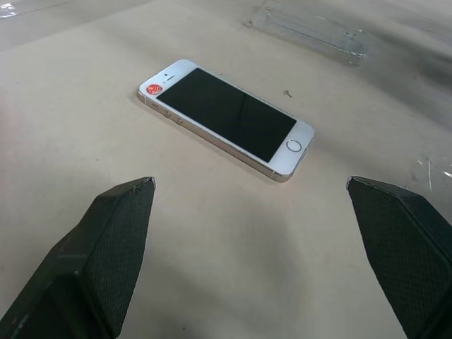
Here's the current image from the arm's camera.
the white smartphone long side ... 117 millimeters.
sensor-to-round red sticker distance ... 189 millimeters.
